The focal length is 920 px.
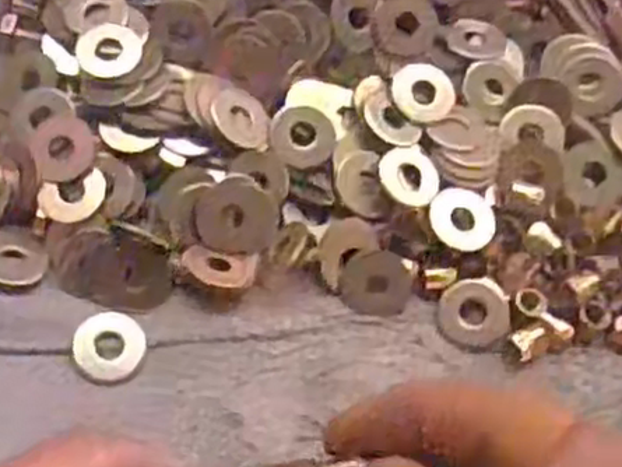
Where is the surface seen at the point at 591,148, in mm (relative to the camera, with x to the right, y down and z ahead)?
(90, -27, 310)

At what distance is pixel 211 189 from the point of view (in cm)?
28.5

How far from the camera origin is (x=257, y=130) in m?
0.293

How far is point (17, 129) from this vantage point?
0.927 feet

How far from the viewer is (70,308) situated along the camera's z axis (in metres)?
0.268

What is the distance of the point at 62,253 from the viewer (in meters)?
0.274

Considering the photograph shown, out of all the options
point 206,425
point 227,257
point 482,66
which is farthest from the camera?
point 482,66

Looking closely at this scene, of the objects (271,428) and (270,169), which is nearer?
(271,428)

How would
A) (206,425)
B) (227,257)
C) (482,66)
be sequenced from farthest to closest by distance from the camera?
(482,66) → (227,257) → (206,425)

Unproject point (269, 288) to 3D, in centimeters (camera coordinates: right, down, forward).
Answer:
(-1.3, 1.7, 28.2)

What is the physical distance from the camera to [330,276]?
0.287 m

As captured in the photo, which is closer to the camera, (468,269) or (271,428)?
(271,428)

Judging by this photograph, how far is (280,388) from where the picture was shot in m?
0.268

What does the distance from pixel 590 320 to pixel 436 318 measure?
0.154 feet

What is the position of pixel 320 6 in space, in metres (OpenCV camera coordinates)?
(0.003, -0.073, 0.301)

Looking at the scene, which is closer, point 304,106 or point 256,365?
point 256,365

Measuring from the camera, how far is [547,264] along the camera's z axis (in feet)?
0.969

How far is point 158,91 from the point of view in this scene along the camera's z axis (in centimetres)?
28.4

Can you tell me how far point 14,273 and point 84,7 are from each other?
89mm

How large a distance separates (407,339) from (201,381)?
2.58 inches

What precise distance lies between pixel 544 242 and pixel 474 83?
0.059 m

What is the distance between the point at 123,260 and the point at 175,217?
0.021m

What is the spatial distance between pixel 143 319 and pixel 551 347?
125 mm
